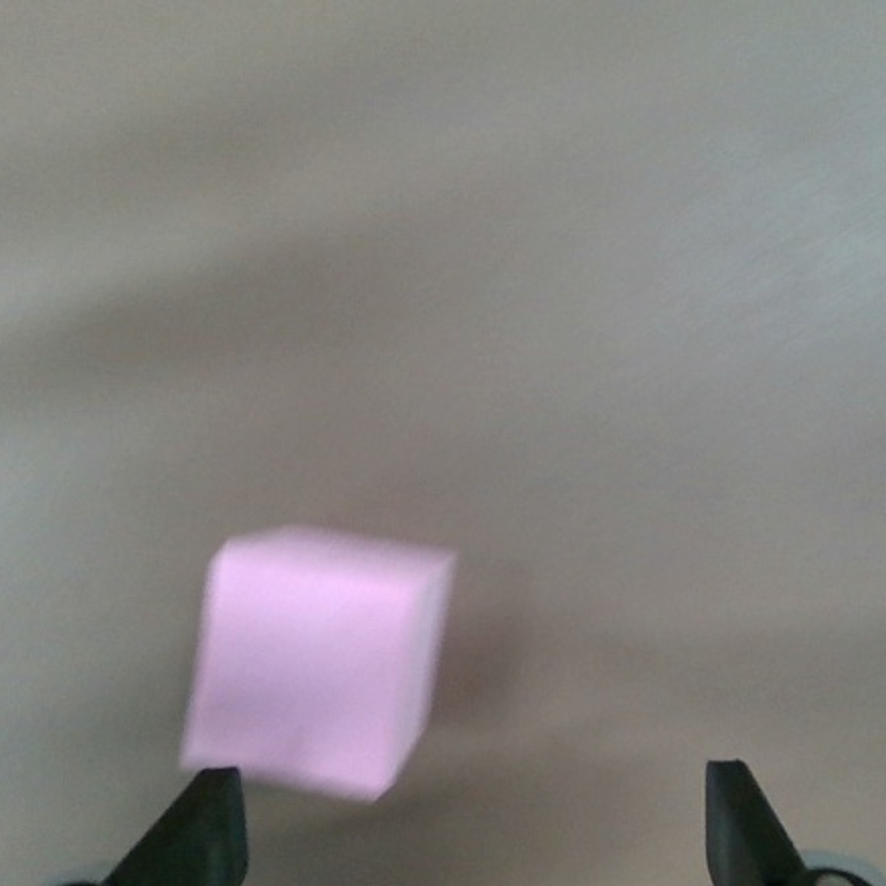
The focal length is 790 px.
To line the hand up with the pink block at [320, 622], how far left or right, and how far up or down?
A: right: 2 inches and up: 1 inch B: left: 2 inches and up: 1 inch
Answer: B: left: 2 inches and up: 1 inch
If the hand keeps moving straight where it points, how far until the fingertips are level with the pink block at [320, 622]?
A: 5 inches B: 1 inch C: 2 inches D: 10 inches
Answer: C: 2 inches
